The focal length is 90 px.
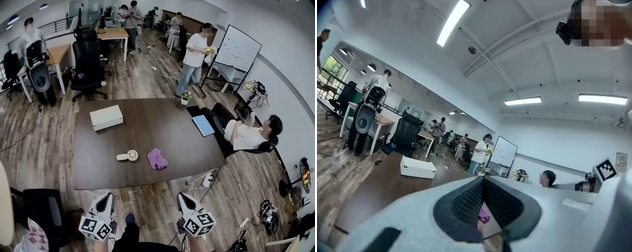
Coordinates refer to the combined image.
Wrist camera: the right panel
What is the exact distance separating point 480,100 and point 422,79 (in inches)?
92.52

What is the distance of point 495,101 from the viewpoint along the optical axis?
370.7 centimetres

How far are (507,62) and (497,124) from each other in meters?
2.874

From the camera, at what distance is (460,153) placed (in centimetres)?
473.3

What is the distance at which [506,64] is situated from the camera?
2213mm

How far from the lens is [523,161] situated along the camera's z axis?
9.621ft

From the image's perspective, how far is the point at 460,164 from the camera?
3.809 m

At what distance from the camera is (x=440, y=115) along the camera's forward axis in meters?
5.865

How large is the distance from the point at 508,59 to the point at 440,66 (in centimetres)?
224.7

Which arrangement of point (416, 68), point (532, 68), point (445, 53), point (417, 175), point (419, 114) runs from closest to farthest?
point (417, 175) < point (532, 68) < point (416, 68) < point (445, 53) < point (419, 114)

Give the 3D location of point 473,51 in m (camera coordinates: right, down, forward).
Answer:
(-0.034, -1.583, 1.614)

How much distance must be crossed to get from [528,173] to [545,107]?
249.9cm

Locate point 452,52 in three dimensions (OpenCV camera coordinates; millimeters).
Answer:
(-803, -2548, 2634)

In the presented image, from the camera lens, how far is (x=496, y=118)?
433.8 centimetres

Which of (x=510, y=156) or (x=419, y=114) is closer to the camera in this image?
(x=510, y=156)

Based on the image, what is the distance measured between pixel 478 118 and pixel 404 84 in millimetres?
5241

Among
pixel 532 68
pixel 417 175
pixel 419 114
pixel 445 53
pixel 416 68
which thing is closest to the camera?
pixel 417 175

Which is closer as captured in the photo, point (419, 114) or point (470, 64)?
point (470, 64)

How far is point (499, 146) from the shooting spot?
2.801 meters

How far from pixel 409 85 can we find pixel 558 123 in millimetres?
8012

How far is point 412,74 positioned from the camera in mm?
2376

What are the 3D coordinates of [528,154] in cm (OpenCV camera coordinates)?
(201.4, 106.8, 287.5)

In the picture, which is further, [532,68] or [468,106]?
[468,106]
